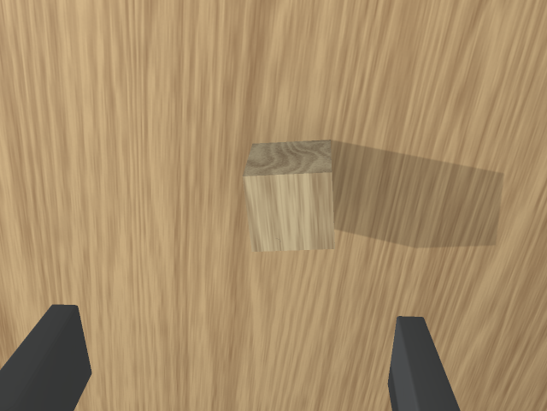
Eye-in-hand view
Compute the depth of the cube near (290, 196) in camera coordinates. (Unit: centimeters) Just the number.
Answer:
16.3
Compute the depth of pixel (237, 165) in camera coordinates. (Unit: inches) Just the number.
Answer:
7.4
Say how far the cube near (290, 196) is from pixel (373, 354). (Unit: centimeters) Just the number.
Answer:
9.6
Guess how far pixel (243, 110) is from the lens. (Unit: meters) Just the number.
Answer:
0.179
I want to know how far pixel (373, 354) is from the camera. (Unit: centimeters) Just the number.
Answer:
22.3
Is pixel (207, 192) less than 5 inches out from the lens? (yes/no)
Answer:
no
